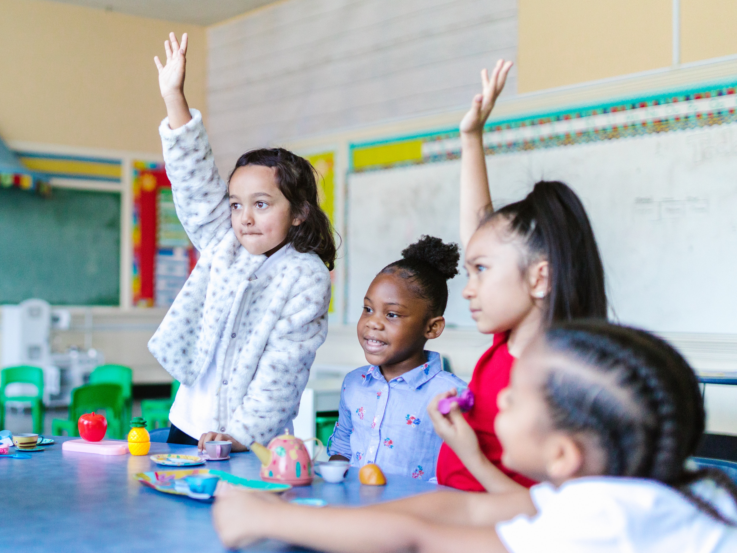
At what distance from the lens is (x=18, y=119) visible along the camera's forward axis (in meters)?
6.54

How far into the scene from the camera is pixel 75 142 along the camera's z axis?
267 inches

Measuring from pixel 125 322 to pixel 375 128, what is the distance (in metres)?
3.11

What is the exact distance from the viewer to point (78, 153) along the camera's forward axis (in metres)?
6.81

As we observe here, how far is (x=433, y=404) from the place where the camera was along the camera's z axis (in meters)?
1.14

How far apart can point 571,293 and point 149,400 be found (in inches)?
205

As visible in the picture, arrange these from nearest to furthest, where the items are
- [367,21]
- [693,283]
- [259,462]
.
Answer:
[259,462] → [693,283] → [367,21]

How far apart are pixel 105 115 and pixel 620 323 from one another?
22.2ft

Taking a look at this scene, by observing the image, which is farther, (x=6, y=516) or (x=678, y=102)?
(x=678, y=102)

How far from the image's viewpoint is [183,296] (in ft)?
5.62

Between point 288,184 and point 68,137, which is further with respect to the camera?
point 68,137

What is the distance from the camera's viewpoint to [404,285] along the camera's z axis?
1.87 m

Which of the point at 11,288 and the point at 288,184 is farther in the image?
the point at 11,288

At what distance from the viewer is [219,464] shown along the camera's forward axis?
132 cm

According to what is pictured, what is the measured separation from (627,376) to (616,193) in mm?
3701

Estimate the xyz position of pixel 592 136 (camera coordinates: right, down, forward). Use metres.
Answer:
(1.29, -0.81, 4.39)

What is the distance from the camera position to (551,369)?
2.75ft

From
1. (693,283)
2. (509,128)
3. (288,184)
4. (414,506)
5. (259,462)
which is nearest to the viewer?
(414,506)

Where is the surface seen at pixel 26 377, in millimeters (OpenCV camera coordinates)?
(-1830, 541, 4024)

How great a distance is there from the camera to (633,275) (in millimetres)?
4224

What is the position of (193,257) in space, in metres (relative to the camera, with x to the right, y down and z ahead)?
(-1.71, -0.19, 7.38)

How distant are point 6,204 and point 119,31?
1.92 m

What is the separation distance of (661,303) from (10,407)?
5.02 metres
